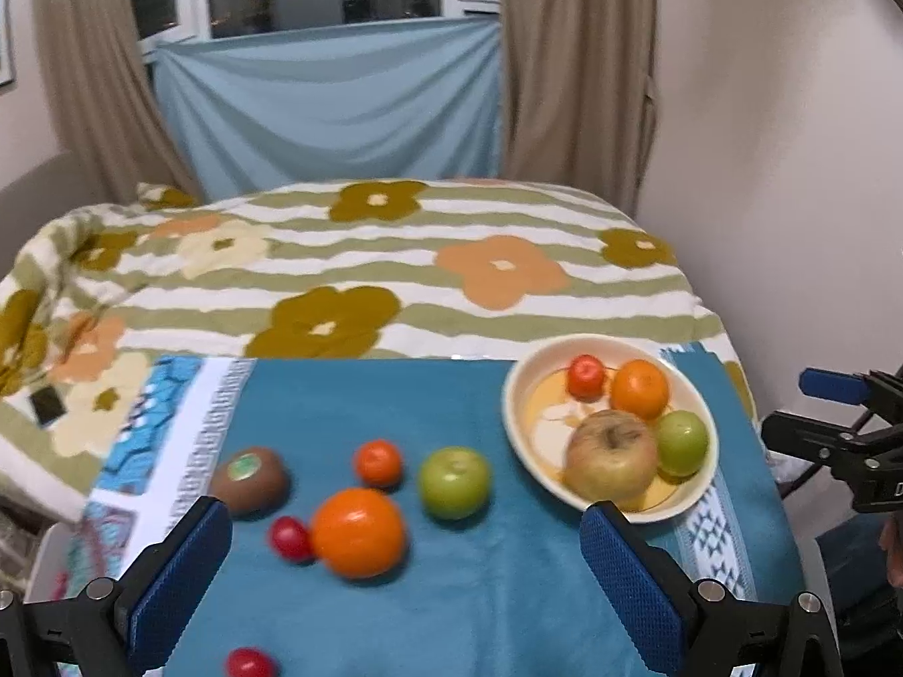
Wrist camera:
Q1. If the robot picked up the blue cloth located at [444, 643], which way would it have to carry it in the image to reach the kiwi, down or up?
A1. up

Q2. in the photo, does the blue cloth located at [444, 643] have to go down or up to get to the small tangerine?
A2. up

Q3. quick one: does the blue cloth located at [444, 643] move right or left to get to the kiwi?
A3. left

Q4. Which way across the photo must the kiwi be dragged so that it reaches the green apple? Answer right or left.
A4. right

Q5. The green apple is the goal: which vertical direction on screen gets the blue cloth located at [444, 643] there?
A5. up

